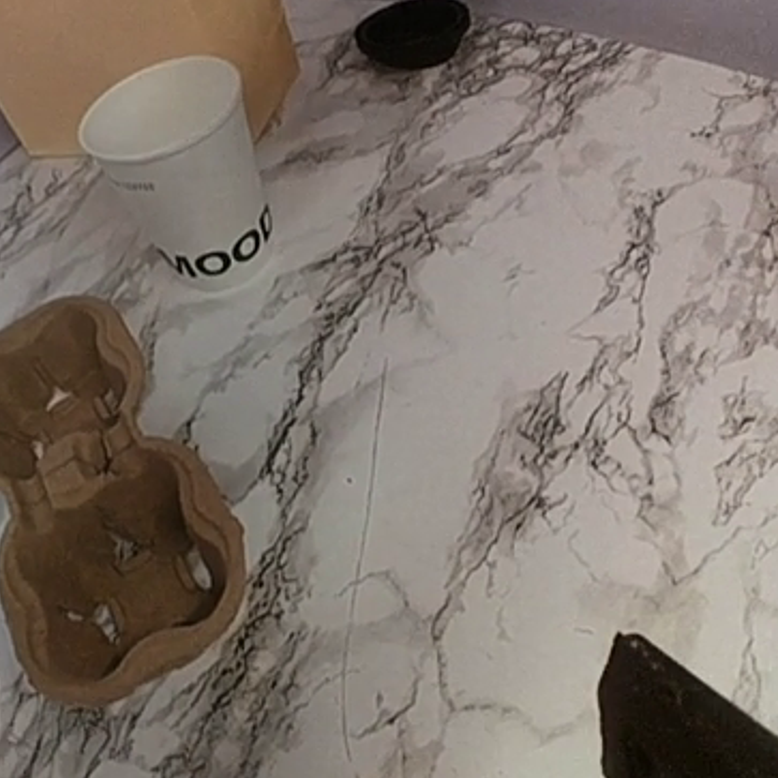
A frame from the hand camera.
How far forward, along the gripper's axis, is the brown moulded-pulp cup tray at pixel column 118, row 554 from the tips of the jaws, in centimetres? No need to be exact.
18 cm
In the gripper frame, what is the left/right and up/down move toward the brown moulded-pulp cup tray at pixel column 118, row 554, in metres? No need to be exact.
left: 0.08 m; down: 0.14 m
